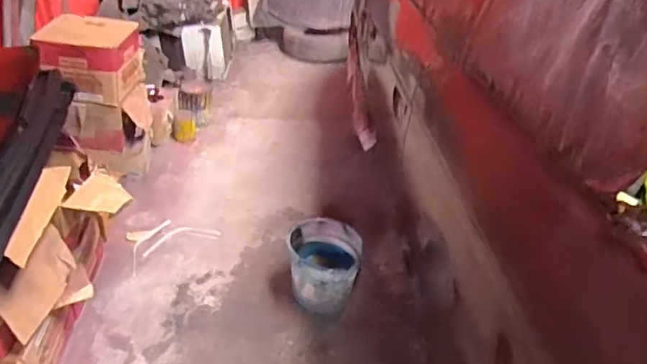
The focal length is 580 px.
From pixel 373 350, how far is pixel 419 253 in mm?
595

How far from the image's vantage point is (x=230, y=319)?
6.254ft

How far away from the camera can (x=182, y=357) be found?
1.773 meters

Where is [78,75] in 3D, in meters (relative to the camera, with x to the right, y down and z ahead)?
(-0.810, -0.352, 1.835)

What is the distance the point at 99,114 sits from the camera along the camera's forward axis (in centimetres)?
200.8

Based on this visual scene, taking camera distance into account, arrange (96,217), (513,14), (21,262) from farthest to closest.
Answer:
(96,217), (21,262), (513,14)

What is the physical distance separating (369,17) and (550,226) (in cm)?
146.8

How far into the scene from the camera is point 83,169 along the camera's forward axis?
1.703 metres

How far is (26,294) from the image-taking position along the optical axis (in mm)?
1357

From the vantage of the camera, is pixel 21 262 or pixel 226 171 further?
pixel 226 171

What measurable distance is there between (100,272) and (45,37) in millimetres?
808

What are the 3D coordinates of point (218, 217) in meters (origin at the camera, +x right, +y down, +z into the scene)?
(-0.411, 0.137, 2.204)

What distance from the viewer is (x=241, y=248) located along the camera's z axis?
2.117 metres

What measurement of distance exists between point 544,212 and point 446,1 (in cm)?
65.7

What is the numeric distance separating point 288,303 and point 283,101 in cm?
129.0

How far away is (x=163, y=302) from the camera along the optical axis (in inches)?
76.29

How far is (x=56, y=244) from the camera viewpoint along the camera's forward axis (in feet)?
4.678

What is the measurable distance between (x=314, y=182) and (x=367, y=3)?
2.585 ft

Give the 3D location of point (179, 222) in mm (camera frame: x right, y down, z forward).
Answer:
(-564, 157, 2203)

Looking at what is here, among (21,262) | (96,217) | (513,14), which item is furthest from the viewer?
(96,217)

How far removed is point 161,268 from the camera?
6.703 feet

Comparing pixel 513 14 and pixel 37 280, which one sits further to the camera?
pixel 37 280

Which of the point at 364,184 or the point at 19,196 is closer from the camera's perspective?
the point at 19,196
